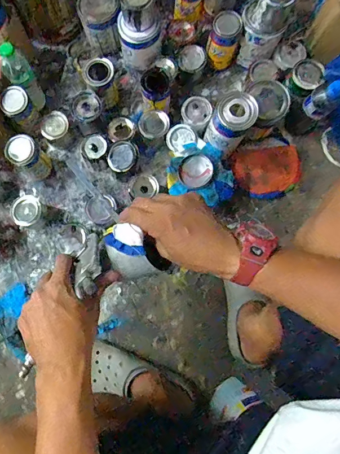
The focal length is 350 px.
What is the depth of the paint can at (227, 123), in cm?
77.5
